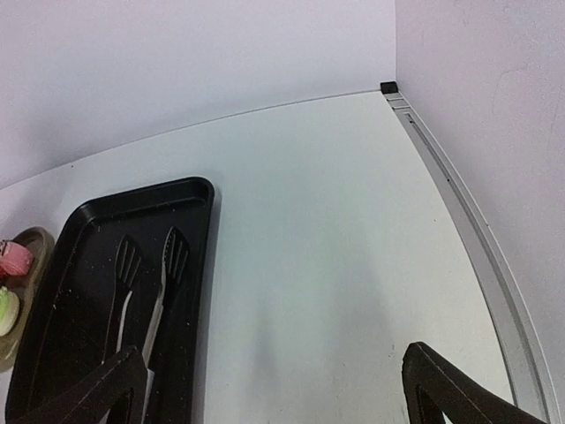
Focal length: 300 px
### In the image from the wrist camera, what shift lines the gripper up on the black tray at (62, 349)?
Left 242 millimeters, down 168 millimeters.

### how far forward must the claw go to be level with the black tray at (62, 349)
108 millimeters.

